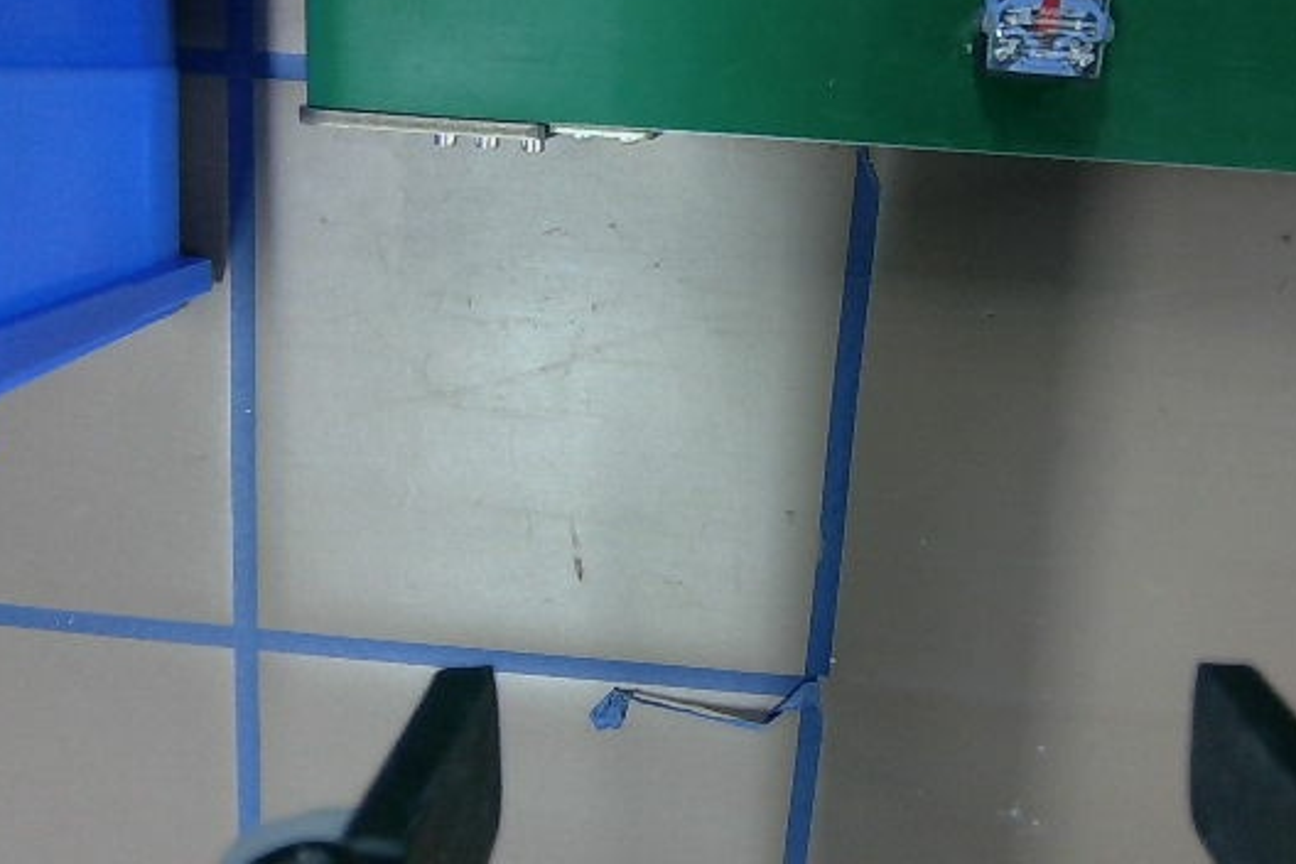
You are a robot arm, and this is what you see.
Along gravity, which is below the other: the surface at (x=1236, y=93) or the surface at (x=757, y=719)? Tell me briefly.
The surface at (x=757, y=719) is lower.
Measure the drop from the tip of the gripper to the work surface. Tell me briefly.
The tips are 28.9 cm up.
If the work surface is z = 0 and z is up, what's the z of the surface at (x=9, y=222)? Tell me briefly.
It's 10.8 cm up.
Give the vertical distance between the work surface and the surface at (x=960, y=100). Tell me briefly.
Its height is 7.1 cm.
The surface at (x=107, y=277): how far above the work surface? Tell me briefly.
It's 5.7 cm up.
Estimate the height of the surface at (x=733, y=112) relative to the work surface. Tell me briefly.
Its height is 7.2 cm.
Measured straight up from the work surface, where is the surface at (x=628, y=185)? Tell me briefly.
It's 0.0 cm up.
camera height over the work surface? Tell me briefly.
The camera is at 43.4 cm.
